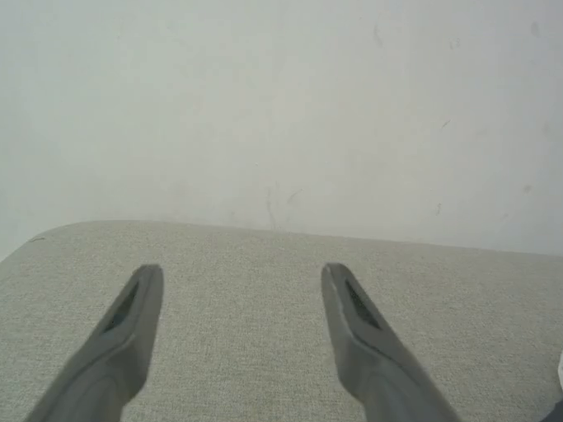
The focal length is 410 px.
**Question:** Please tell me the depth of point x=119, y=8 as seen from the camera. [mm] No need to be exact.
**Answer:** It's roughly 509 mm from the lens.

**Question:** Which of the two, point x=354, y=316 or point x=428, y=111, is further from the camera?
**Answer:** Point x=428, y=111 sits farther back.

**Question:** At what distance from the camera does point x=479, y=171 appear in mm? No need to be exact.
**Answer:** 628 mm, roughly.

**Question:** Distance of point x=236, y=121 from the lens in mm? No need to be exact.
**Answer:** 581 mm from the camera.

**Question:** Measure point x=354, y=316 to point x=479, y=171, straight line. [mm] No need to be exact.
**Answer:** Looks like 614 mm.

